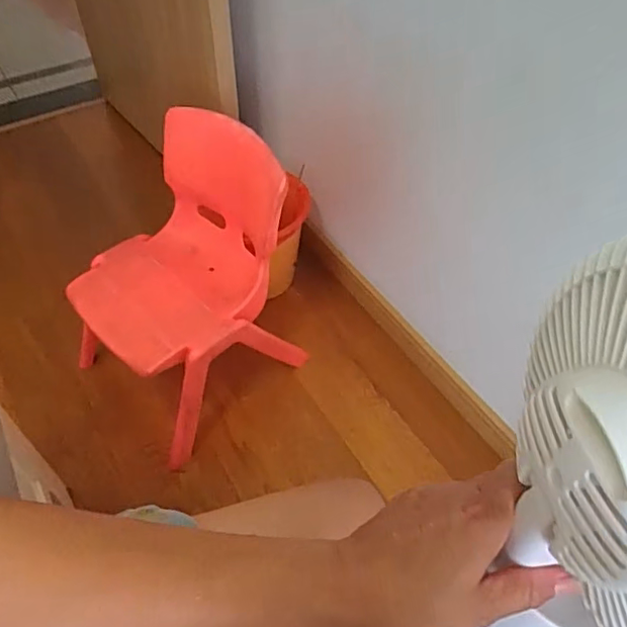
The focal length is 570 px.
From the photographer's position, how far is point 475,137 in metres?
0.969

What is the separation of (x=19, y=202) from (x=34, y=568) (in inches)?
61.85

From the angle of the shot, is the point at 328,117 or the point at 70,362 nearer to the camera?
the point at 328,117

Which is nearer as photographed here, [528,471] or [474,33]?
[528,471]

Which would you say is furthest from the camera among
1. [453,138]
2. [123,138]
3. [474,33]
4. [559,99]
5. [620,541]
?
[123,138]

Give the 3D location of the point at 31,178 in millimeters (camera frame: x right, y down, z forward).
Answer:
(-836, -401, 1700)

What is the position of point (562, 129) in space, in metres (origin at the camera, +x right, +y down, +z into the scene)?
(0.404, -0.297, 0.927)

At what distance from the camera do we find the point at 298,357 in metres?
1.156

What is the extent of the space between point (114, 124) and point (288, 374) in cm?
111.8

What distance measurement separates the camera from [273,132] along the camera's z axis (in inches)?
46.05

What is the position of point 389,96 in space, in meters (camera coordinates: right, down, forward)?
(0.126, -0.357, 0.941)

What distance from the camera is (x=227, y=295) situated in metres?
0.985

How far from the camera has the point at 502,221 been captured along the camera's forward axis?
1.099 m

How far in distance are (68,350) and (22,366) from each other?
93 millimetres

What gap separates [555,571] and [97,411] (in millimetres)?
1004

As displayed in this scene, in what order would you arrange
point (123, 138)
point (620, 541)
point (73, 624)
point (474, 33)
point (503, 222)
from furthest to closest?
point (123, 138)
point (503, 222)
point (474, 33)
point (73, 624)
point (620, 541)

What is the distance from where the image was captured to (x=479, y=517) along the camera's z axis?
0.293m

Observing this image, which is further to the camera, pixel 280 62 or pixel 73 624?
pixel 280 62

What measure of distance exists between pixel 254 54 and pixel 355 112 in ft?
0.722

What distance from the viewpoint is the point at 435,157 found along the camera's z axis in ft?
3.364

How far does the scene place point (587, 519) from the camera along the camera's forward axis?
0.238 meters

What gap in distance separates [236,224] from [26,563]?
82.2 centimetres

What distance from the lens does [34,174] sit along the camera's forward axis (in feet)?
5.634
